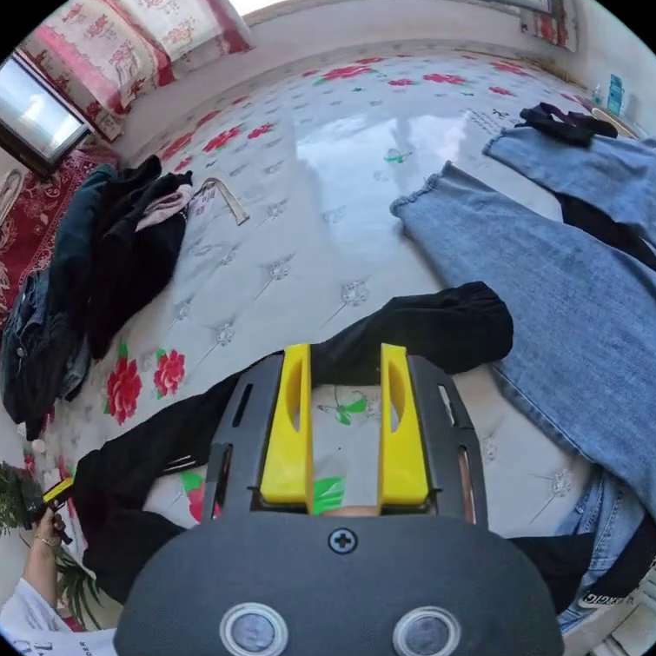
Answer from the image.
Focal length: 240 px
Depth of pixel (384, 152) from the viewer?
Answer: 43.0 cm, roughly.
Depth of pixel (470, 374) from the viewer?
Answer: 25.3 cm, roughly.
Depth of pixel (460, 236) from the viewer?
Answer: 31.0 cm, roughly.
